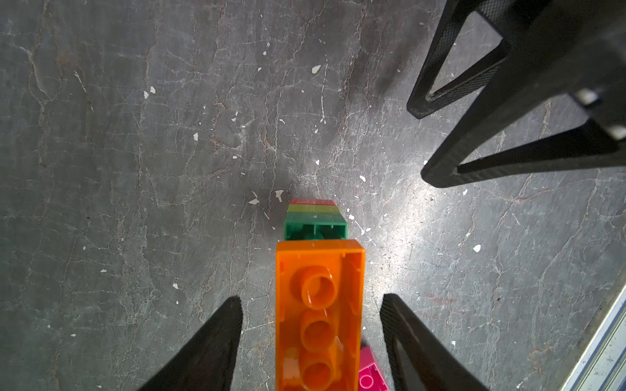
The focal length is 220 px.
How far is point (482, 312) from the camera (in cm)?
22.7
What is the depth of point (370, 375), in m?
0.21
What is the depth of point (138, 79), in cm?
19.3
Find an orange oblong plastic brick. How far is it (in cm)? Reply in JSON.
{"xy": [320, 267], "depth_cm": 8.0}
